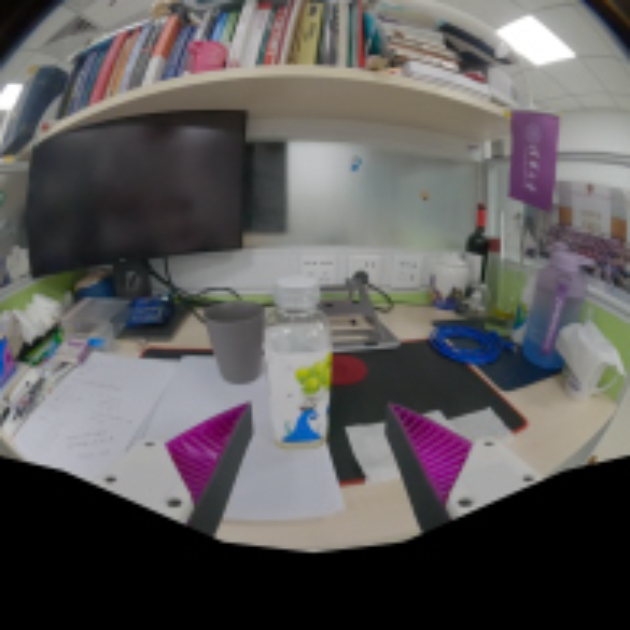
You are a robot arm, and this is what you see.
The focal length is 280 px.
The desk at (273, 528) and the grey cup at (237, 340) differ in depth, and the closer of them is the desk.
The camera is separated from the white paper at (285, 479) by 24.2 cm.
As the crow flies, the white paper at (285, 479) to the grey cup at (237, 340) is 18.3 cm.
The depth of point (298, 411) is 24.9 cm.
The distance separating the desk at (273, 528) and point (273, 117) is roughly 73.4 cm.
